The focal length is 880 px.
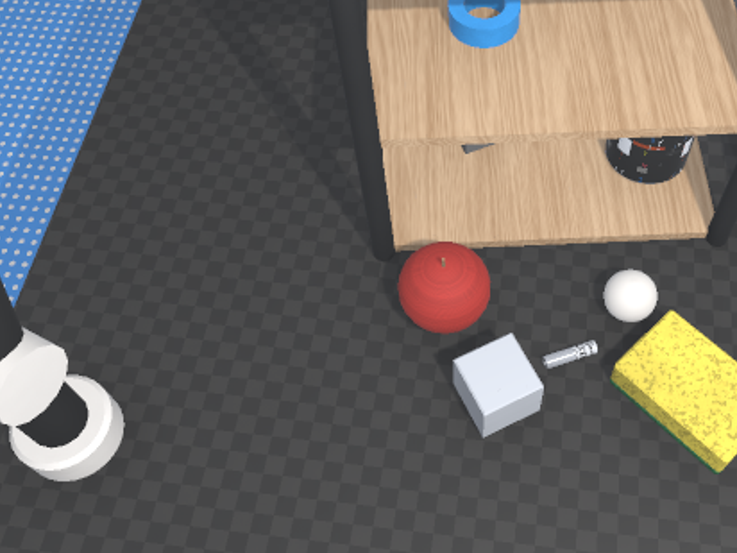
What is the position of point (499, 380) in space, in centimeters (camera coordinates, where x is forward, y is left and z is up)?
(64.4, -9.7, -7.7)

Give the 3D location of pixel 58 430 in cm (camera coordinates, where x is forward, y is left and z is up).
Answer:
(65.1, 21.8, -10.9)

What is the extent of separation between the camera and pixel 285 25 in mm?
912

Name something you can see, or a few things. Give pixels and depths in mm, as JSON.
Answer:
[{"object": "cube", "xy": [498, 385], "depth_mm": 642}]

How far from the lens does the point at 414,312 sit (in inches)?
27.01

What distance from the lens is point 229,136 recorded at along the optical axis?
0.846 meters

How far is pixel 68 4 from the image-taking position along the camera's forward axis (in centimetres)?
217.7

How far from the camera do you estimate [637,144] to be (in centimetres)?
72.1

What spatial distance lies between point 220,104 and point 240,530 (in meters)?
0.411

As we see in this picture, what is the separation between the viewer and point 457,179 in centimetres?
78.6

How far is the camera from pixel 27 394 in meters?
0.584

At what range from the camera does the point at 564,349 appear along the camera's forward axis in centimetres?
69.5
